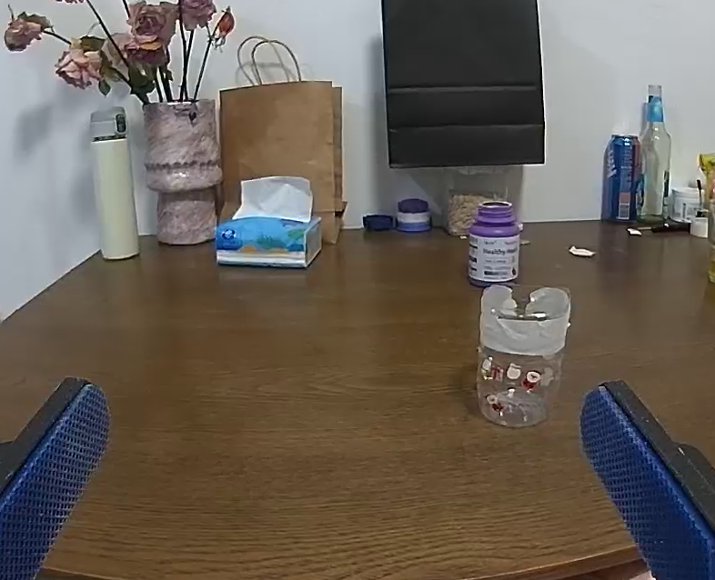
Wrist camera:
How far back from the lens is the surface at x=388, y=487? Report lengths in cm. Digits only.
33.2
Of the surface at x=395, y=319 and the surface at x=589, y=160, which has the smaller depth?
surface at x=395, y=319
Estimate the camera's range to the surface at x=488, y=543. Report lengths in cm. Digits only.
28.0
